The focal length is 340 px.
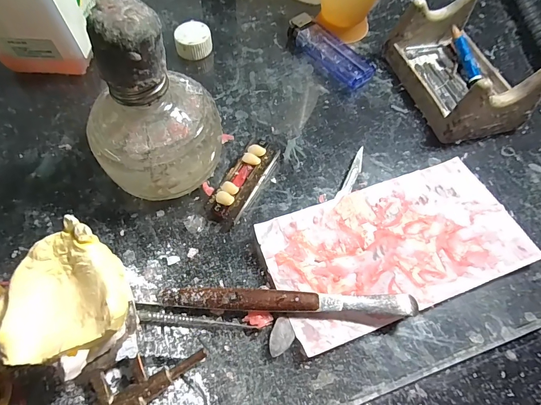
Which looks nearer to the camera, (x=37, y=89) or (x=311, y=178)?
(x=311, y=178)

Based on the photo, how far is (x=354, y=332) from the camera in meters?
0.180

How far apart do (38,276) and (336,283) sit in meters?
0.149

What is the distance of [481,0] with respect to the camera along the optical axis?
12.61 inches

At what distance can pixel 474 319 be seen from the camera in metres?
0.190

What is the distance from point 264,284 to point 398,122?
6.02 inches

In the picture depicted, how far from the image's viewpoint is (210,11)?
0.300 metres

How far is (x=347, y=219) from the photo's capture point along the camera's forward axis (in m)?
0.207

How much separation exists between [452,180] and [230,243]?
0.147 meters

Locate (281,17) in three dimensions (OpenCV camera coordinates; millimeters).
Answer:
(9, -162, 298)

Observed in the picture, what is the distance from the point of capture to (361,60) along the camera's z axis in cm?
26.1

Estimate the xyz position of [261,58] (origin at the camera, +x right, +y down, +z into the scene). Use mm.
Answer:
(-8, -116, 275)

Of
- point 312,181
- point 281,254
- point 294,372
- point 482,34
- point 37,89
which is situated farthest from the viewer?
point 482,34

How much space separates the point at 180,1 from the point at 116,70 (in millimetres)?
200

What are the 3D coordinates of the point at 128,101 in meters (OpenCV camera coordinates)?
(-0.072, -0.051, 0.166)

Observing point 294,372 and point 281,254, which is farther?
point 281,254

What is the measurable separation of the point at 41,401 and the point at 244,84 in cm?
23.2

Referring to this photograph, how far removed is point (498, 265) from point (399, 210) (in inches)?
2.31

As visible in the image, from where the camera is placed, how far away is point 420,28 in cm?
26.1

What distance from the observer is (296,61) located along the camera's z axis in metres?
0.274

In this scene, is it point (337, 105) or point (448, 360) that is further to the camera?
point (337, 105)

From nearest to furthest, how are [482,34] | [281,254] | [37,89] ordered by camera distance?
[281,254]
[37,89]
[482,34]

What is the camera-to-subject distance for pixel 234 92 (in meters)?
0.255
